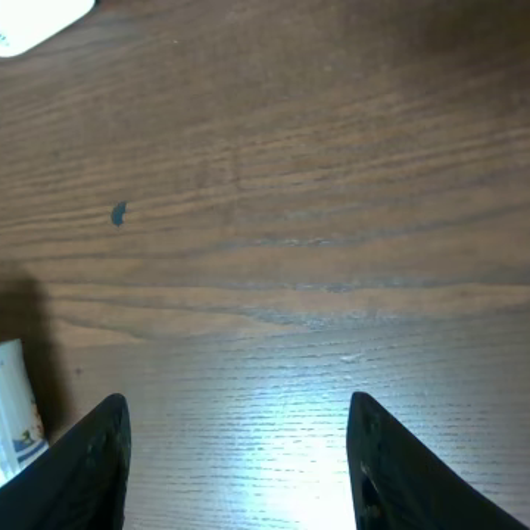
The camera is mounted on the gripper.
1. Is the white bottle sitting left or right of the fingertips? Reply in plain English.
Going by the photo, left.
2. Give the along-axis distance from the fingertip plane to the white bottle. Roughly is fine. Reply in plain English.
0.25 m along the approach axis.
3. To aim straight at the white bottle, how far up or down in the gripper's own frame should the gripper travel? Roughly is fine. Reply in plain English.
It's 0.08 m up.
